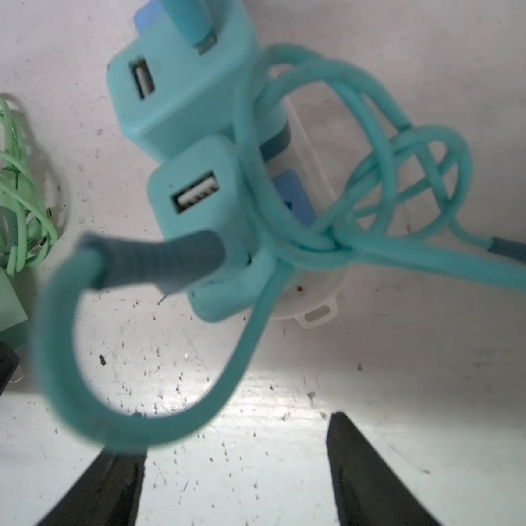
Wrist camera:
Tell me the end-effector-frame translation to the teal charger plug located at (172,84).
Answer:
15 mm to the left, then 91 mm up, then 20 mm forward
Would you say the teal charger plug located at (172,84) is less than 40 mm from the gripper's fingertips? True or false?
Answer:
False
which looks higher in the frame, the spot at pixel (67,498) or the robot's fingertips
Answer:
The robot's fingertips
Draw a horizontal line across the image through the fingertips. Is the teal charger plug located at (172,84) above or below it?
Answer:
Above
